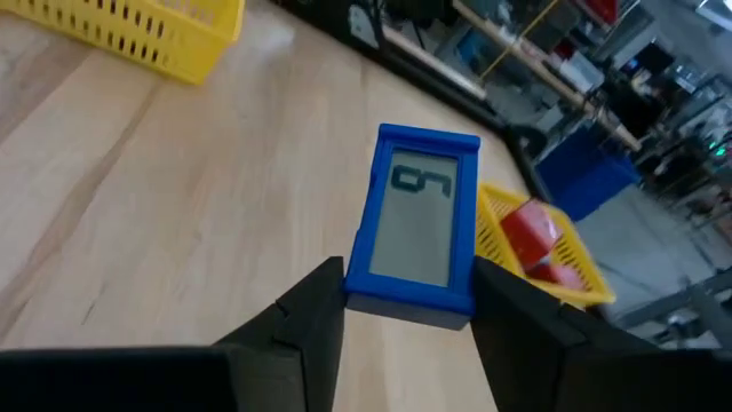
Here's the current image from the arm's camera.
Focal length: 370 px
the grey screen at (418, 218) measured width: 20 mm
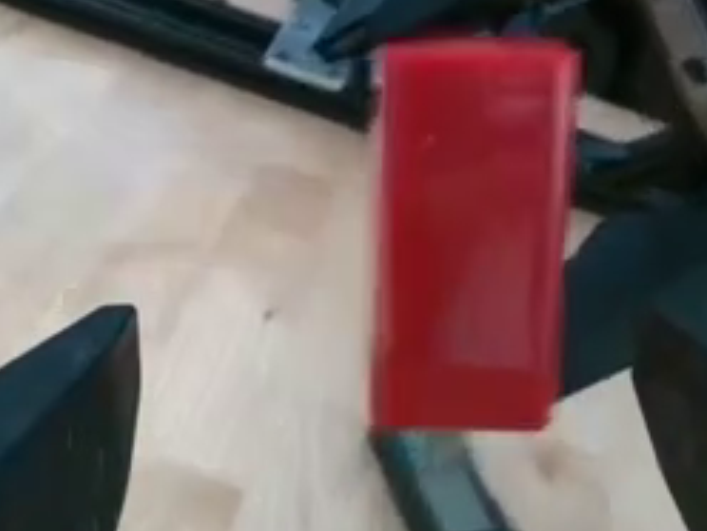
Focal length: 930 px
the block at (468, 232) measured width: 27 mm
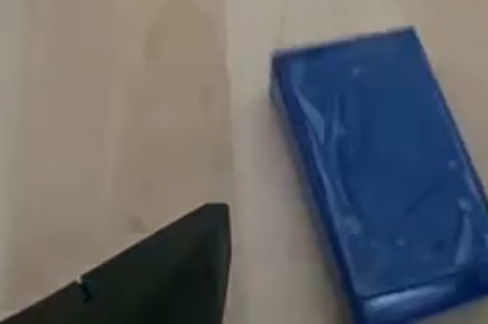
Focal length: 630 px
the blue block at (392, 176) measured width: 35 mm
